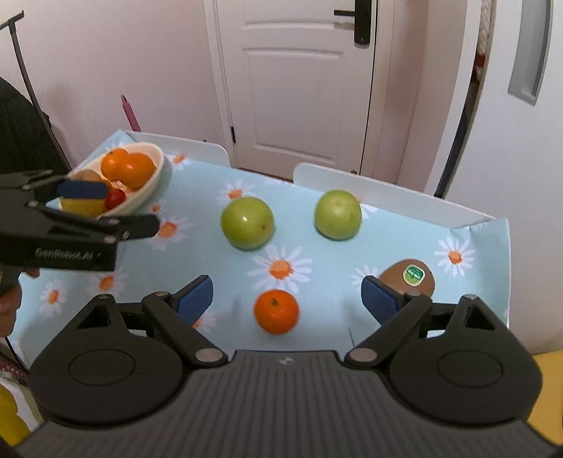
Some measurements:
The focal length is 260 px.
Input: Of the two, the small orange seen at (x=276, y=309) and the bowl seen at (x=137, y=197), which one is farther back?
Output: bowl
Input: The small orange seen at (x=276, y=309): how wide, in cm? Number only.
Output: 3.8
